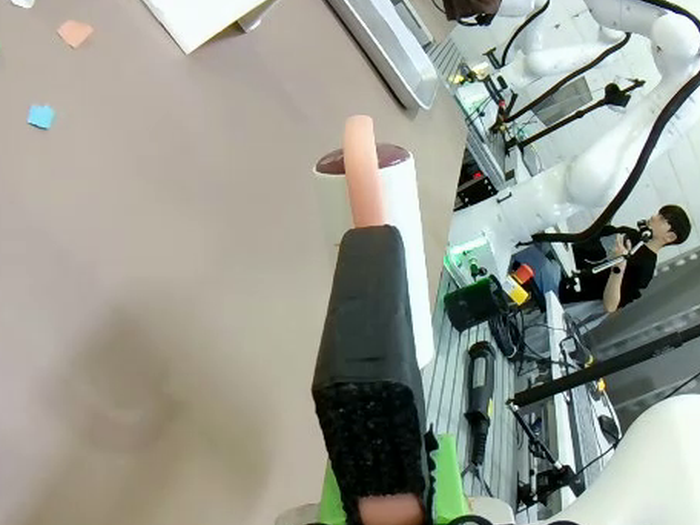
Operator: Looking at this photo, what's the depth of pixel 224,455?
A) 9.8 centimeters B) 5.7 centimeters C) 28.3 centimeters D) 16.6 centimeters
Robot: C
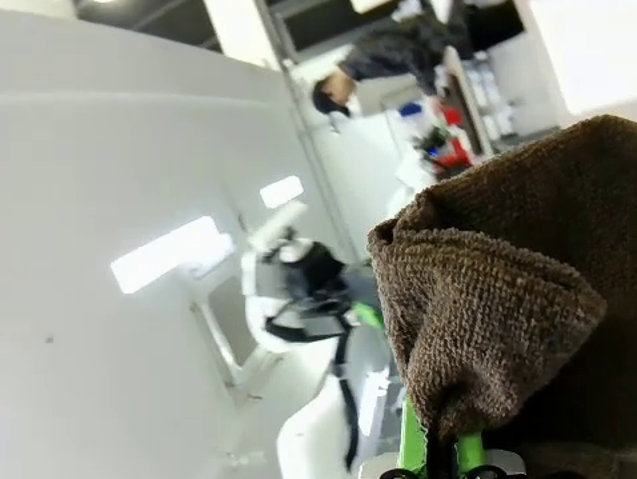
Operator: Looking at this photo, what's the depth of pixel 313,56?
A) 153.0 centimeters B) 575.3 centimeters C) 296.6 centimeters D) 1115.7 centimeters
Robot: B
